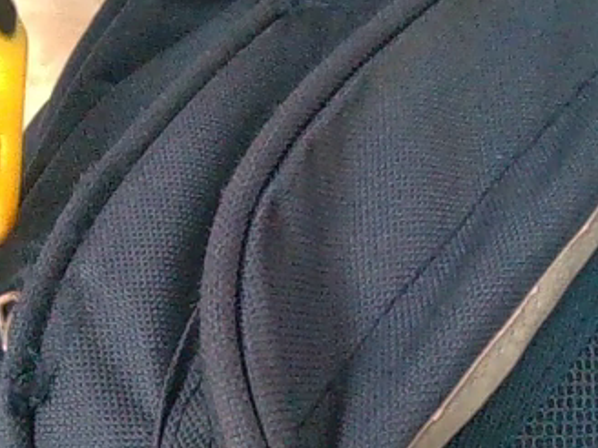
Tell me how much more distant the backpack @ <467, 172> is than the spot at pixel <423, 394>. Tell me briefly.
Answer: Estimated 23 millimeters.
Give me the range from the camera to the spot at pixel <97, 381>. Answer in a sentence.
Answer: The depth is 107 millimeters.
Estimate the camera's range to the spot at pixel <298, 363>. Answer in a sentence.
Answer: I'd say 99 millimeters.
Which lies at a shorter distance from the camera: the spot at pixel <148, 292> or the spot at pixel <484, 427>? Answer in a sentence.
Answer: That's the spot at pixel <148, 292>.
